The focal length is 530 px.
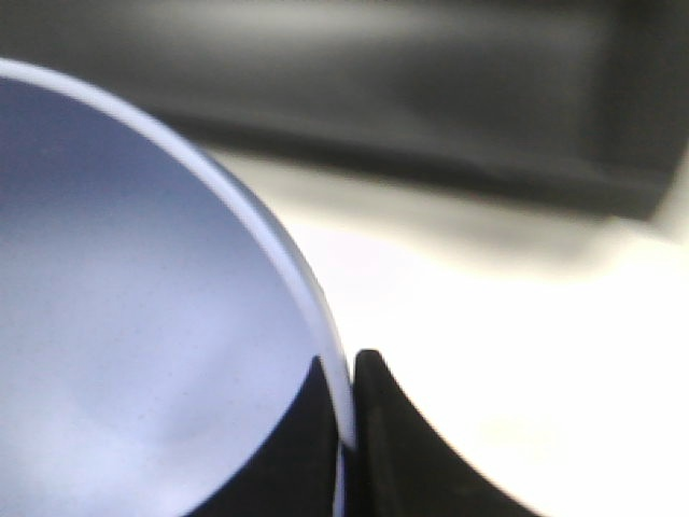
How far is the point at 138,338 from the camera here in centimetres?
14.5

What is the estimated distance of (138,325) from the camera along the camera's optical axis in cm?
14.5

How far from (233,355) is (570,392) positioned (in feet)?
0.925

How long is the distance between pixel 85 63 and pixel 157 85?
56 mm

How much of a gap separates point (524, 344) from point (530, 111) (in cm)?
16.5

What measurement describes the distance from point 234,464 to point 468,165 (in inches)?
6.75

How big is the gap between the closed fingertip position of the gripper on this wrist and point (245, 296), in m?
0.037

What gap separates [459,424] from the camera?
394mm

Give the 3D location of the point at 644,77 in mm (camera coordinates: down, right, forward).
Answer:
(-74, 128, 230)

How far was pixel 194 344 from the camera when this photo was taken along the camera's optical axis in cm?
14.3

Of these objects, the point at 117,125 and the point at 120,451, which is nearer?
the point at 117,125

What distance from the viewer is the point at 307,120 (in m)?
0.280

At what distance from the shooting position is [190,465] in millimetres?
146

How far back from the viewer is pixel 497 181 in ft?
0.825

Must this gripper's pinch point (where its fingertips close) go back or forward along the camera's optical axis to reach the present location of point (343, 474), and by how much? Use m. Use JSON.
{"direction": "back", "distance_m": 0.024}

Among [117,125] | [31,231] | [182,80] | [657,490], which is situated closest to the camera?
[117,125]

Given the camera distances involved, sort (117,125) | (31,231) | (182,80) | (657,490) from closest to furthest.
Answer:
(117,125) → (31,231) → (182,80) → (657,490)

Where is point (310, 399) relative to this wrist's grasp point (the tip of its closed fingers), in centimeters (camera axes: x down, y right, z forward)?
(-0.6, -0.7, -2.6)

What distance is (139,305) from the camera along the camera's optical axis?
14.3cm

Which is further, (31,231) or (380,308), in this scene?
(380,308)

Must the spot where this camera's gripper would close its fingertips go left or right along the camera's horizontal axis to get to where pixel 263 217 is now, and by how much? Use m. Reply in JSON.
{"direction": "left", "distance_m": 0.018}

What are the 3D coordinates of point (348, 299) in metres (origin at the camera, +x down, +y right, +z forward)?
(0.039, 0.000, 0.390)

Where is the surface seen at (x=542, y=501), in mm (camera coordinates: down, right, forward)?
(188, 143, 393)

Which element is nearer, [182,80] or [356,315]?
[182,80]

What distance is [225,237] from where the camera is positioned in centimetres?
12.8

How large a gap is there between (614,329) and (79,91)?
316 mm

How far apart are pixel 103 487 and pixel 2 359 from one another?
0.147 feet
